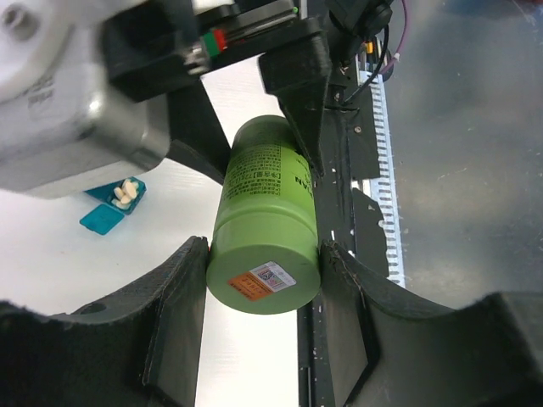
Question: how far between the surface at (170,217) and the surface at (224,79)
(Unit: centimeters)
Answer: 20.1

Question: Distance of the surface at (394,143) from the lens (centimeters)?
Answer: 48.1

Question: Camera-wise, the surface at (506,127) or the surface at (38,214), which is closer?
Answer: surface at (38,214)

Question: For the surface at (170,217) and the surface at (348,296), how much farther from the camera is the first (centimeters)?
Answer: 28.7

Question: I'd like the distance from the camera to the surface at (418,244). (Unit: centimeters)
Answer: 44.6

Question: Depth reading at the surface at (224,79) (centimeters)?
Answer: 44.7

